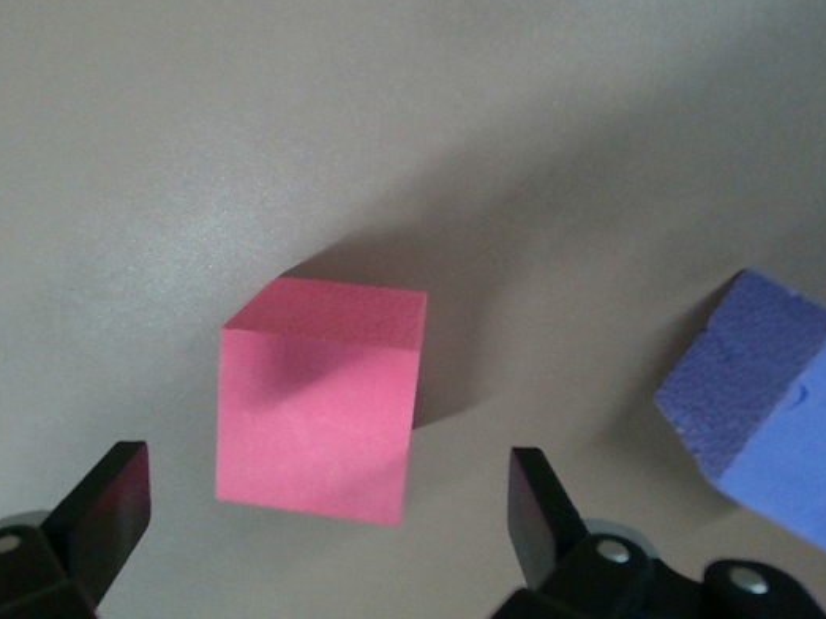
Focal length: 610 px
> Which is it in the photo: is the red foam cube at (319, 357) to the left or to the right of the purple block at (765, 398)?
left
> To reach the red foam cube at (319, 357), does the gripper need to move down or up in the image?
up
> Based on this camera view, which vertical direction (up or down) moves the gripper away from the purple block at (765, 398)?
down
